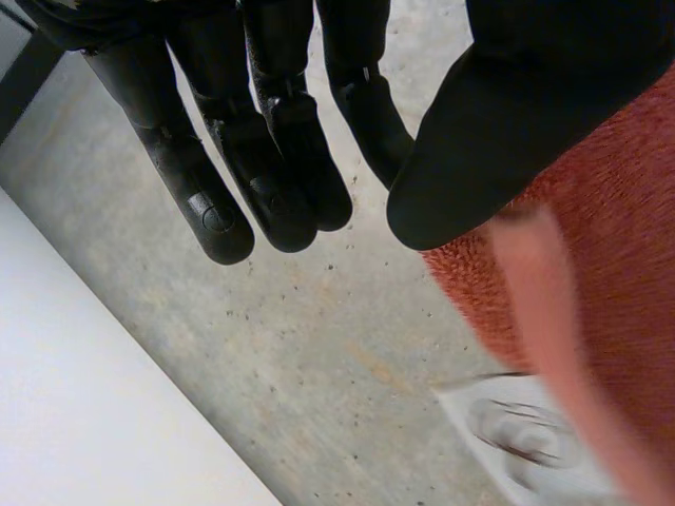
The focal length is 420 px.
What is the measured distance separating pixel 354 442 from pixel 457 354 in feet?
0.581

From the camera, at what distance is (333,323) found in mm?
554

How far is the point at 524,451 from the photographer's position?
0.446 m

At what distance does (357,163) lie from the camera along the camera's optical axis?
532mm

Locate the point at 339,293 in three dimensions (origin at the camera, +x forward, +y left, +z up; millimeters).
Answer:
(550, -1, -49)

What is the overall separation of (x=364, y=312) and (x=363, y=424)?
0.468 feet

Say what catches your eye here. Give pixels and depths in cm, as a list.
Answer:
- white label (517, 432): 45.2 cm

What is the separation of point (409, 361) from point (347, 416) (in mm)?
113

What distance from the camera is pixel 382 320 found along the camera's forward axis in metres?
0.532

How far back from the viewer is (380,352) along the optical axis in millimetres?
530

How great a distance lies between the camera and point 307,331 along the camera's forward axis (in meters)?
0.572

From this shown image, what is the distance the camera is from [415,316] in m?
0.516

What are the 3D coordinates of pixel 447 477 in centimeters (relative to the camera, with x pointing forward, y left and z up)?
(47.8, -12.7, -25.7)

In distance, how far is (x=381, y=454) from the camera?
1.697 ft

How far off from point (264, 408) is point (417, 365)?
24.5cm
